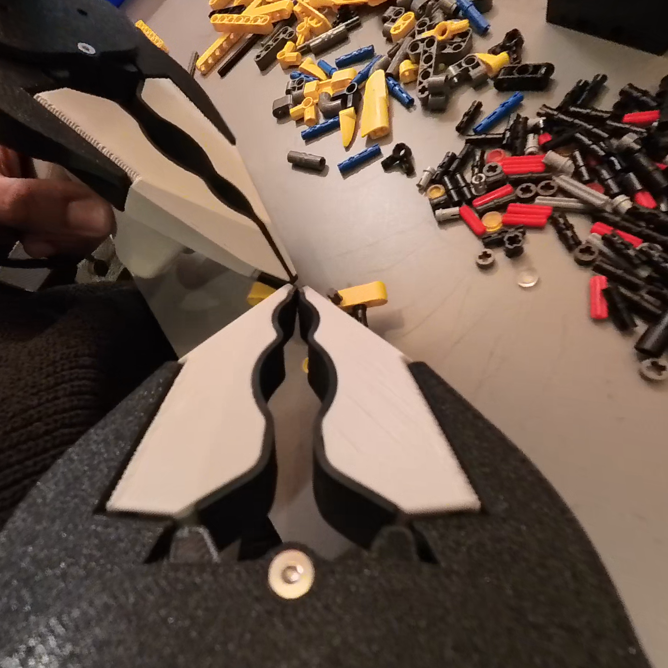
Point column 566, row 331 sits 6.0 inches from the camera.
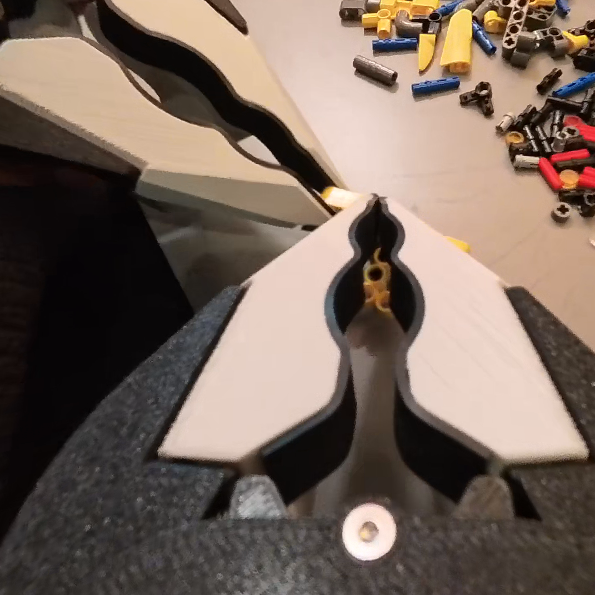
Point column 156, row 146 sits 5.1 inches from the camera.
